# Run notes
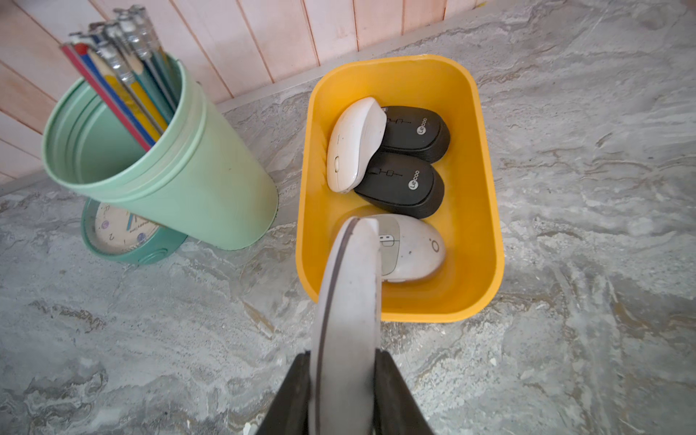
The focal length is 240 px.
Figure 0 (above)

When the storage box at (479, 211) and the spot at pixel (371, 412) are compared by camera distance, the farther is the storage box at (479, 211).
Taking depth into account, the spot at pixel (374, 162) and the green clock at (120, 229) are 28.8 cm apart.
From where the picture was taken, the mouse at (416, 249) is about 21.5 cm away.
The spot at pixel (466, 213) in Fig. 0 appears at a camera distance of 22.4 cm.
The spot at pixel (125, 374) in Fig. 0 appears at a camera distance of 25.9 cm.
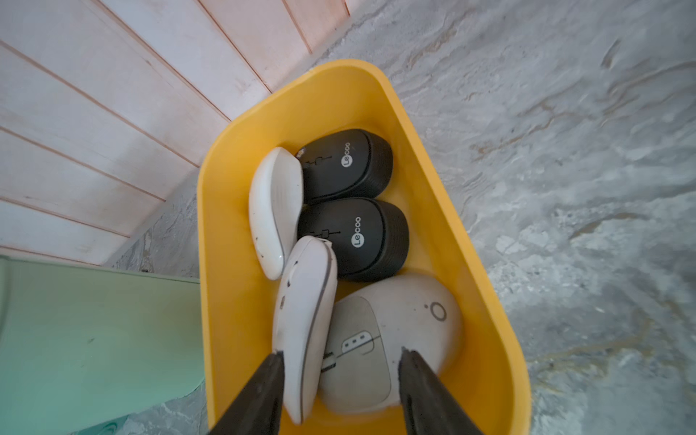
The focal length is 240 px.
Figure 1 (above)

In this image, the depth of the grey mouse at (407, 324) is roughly 13.3 cm.
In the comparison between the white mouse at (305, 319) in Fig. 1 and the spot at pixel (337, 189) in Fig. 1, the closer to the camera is the white mouse at (305, 319) in Fig. 1.
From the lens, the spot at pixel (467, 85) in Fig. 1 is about 20.2 cm away.
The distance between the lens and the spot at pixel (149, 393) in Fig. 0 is 25.0 cm.
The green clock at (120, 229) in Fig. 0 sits 27.1 cm from the camera.
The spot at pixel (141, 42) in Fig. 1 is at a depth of 22.2 cm.
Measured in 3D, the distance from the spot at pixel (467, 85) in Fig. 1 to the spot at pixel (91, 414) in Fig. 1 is 33.5 cm.
